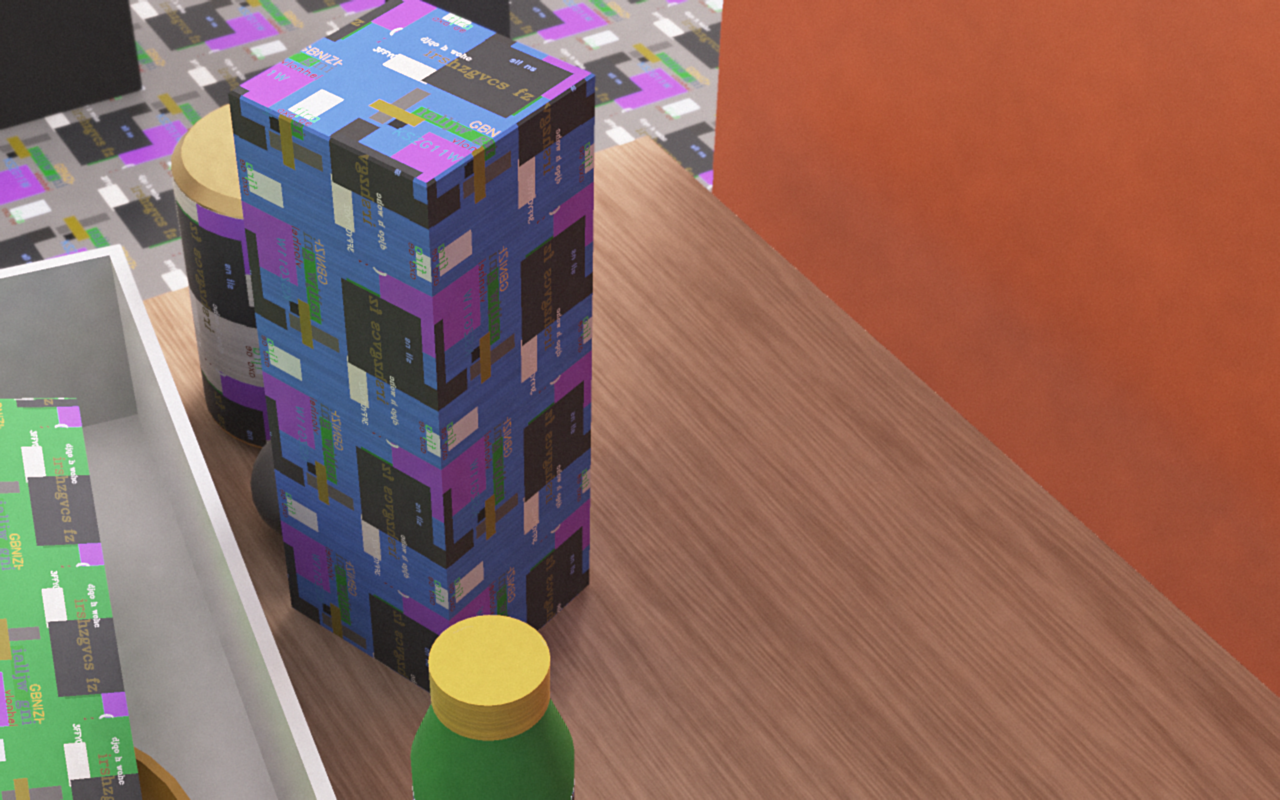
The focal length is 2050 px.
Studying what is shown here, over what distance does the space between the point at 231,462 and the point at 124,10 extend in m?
1.911

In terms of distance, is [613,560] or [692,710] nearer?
[692,710]

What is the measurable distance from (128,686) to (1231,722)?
350 mm

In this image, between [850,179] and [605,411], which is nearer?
[605,411]

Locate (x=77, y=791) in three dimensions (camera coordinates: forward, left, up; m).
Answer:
(0.558, 0.153, -0.107)

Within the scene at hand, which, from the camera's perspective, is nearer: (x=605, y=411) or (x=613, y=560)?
(x=613, y=560)

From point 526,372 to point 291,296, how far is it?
0.233 feet

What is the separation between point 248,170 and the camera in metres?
0.562

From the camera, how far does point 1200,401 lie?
71.3 cm

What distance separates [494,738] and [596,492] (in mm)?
227

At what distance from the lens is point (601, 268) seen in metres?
0.825

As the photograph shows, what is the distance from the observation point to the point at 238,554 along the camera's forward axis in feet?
1.938

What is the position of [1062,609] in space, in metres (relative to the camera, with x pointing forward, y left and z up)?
(0.686, -0.142, -0.070)

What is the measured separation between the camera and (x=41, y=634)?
0.582m

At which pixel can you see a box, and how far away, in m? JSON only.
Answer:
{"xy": [423, 323], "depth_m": 0.548}

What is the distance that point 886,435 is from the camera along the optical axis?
0.751 m

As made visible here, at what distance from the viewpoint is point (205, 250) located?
683 mm

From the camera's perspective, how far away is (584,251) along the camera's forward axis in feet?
1.951
